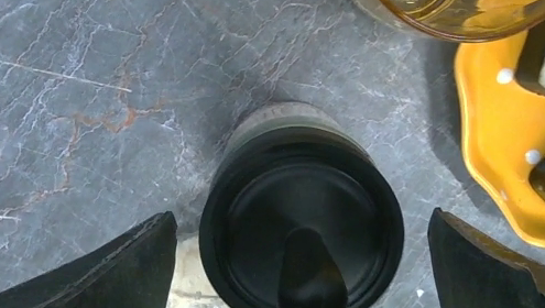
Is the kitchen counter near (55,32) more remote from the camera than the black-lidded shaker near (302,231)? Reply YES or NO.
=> YES
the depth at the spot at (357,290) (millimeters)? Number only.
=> 143
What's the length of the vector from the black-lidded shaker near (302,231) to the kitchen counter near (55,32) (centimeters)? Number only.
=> 16.9
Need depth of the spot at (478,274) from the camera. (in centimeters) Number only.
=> 10.4
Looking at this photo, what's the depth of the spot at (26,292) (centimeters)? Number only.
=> 9.0
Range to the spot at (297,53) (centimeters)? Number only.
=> 23.6
